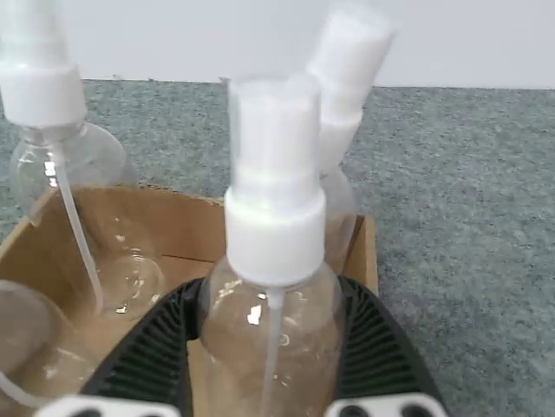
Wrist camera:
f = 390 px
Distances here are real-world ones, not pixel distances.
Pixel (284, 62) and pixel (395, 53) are 99 millimeters apart.
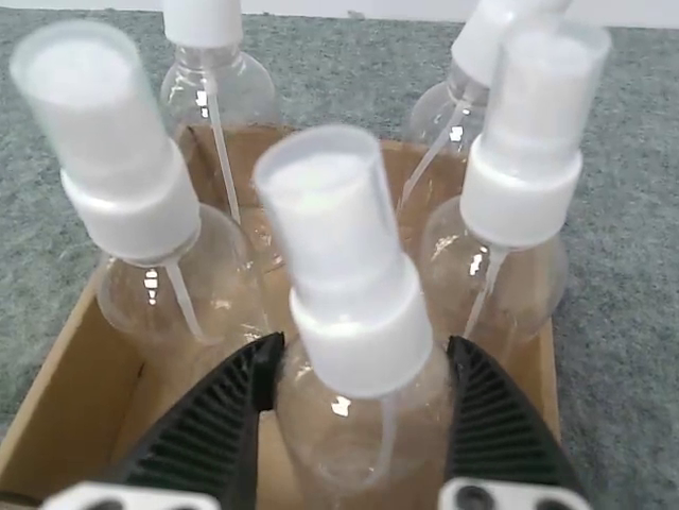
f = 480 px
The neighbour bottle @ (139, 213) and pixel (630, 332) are 195 millimeters apart.
